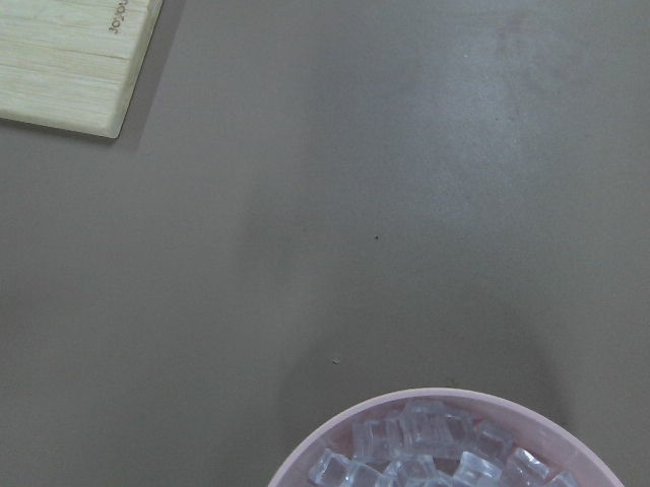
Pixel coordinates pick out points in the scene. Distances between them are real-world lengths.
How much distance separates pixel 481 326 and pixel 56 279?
329mm

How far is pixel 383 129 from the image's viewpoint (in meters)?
0.370

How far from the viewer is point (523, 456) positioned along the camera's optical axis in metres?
0.266

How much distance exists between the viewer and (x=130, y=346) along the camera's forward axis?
1.168 ft

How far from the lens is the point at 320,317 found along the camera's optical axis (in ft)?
1.131

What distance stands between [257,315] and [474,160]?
201 mm

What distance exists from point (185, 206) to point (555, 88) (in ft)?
0.993

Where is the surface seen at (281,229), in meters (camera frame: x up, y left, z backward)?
(0.009, 0.034, -0.362)

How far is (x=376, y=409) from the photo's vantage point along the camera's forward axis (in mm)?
266

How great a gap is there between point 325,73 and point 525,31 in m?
0.163

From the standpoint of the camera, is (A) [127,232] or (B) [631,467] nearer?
(B) [631,467]

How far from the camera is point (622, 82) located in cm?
35.7

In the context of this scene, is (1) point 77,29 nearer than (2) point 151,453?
No

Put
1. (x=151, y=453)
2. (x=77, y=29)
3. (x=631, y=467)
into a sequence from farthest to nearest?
(x=77, y=29), (x=151, y=453), (x=631, y=467)

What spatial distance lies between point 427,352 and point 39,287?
0.306m

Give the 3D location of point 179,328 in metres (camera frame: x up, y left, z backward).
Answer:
(-0.065, 0.111, -0.355)

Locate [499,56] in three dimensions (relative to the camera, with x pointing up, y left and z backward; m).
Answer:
(0.148, -0.137, -0.373)

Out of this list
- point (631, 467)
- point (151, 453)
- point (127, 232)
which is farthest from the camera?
point (127, 232)

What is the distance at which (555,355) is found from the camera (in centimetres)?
32.2

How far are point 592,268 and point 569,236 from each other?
2.7 centimetres

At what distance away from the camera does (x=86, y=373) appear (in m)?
0.355

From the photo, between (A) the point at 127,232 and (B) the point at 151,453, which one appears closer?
(B) the point at 151,453

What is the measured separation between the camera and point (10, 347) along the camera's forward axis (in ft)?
1.202
